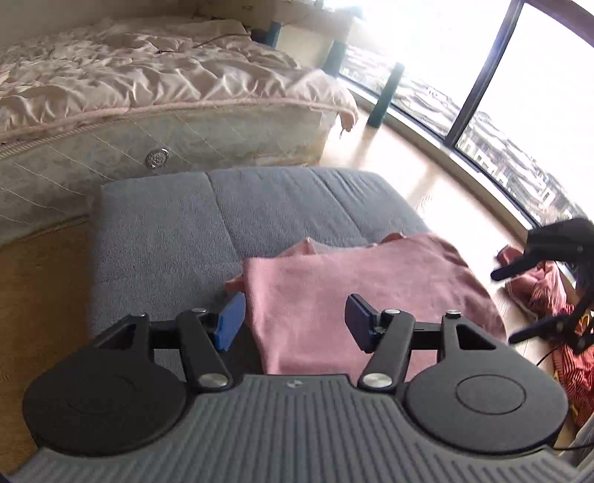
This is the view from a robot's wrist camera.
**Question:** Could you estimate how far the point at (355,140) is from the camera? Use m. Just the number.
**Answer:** 1.013

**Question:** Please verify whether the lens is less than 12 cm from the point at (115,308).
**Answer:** No

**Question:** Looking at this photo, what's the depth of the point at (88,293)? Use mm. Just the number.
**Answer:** 238

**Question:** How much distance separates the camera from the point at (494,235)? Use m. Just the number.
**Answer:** 0.853

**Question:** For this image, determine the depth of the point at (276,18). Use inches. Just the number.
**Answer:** 37.1

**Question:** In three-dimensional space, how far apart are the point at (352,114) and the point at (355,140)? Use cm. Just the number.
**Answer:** 39.2

